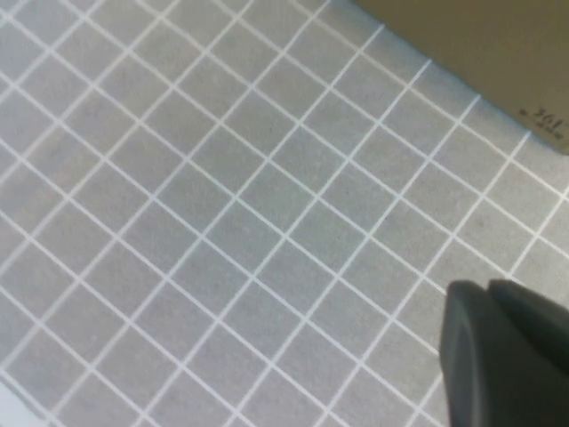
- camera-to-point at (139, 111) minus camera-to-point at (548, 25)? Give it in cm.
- ~9.0 centimeters
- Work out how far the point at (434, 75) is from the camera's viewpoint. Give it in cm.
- ~43.4 centimeters
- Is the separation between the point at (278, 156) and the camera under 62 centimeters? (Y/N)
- Y
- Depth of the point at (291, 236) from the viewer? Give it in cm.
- ~39.7 centimeters
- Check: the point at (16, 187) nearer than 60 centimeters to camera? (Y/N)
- Y
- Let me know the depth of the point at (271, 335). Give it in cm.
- ~37.7 centimeters
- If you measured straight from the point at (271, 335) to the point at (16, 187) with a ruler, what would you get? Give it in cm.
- ~21.9 centimeters
